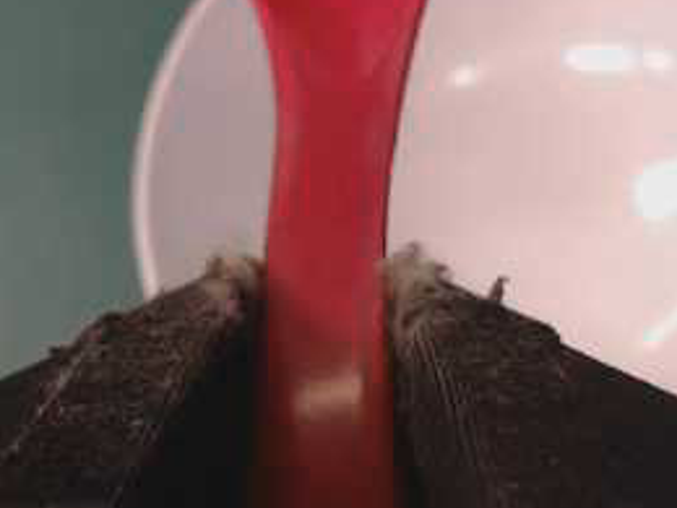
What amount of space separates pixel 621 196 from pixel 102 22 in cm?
14.9

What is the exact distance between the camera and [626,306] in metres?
0.388

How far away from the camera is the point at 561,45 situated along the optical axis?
410 mm

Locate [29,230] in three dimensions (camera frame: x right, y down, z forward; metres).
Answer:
(-0.080, -0.006, 0.437)

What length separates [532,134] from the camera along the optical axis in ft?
1.341

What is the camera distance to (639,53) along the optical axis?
0.400 m

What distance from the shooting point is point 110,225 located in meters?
0.432

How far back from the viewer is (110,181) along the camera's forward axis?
17.19 inches

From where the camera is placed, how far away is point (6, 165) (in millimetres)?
444

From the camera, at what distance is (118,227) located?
43.2 centimetres

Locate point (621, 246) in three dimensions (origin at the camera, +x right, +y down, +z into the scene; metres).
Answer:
(0.066, -0.002, 0.394)

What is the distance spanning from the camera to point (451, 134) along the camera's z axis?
1.354ft

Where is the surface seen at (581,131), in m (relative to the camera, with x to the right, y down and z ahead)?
(0.058, -0.029, 0.405)
